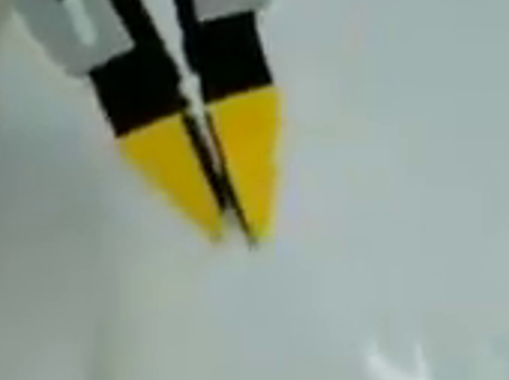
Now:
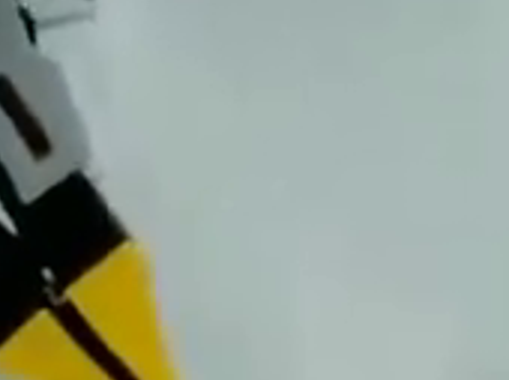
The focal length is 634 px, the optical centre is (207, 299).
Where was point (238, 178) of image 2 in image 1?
[348, 77]
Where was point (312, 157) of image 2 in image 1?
[421, 87]
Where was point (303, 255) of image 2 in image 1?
[385, 169]
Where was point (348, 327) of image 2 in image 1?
[403, 248]
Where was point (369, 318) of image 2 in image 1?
[423, 248]
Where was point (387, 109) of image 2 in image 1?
[502, 75]
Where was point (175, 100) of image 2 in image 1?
out of view
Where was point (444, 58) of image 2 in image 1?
out of view
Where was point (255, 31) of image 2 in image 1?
out of view
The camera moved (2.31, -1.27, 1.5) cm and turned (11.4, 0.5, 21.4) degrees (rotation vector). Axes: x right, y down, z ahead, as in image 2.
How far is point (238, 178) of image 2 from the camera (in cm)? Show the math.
Same point in image 1: (348, 77)
Lens distortion: too large to triangulate
Depth by eye: about 38.5 cm
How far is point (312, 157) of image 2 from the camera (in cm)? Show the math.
Same point in image 1: (421, 87)
Lens distortion: too large to triangulate
Depth by eye: about 39.0 cm
